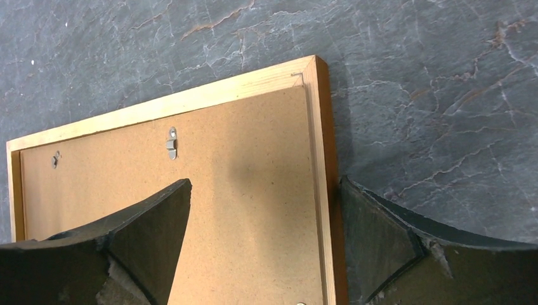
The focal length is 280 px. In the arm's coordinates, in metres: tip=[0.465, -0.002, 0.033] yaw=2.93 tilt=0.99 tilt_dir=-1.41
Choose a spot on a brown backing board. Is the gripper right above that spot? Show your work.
Brown backing board: pixel (249, 258)
Going straight down, the gripper lands at: (275, 182)
Offset right in the picture ≈ -0.020 m
Offset up in the picture ≈ -0.049 m
Picture right, in the arm's axes = (cos(yaw), sin(yaw)) = (cos(2.93), sin(2.93)) = (-0.978, 0.210)
Picture up, in the arm's axes = (-sin(yaw), cos(yaw)) = (-0.210, -0.978)
Move = offset right * picture right + offset up * picture up = -0.020 * (-0.978, 0.210) + (-0.049) * (-0.210, -0.978) = (0.030, 0.044) m
Target = tip + move = (0.465, -0.002) + (0.030, 0.044) = (0.495, 0.042) m
Distance to move = sqrt(0.030^2 + 0.044^2) = 0.053 m
Lined up (within 0.02 m)? 0.053 >= 0.02, so no
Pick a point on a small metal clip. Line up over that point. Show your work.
Small metal clip: pixel (172, 140)
Going straight down, the gripper lands at: (275, 182)
Offset right in the picture ≈ -0.088 m
Offset up in the picture ≈ 0.027 m
Picture right, in the arm's axes = (cos(yaw), sin(yaw)) = (cos(2.93), sin(2.93)) = (-0.978, 0.210)
Picture up, in the arm's axes = (-sin(yaw), cos(yaw)) = (-0.210, -0.978)
Move = offset right * picture right + offset up * picture up = -0.088 * (-0.978, 0.210) + 0.027 * (-0.210, -0.978) = (0.080, -0.045) m
Target = tip + move = (0.465, -0.002) + (0.080, -0.045) = (0.545, -0.047) m
Distance to move = sqrt(0.080^2 + (-0.045)^2) = 0.092 m
Lined up to begin with (within 0.02 m)? 0.092 >= 0.02, so no
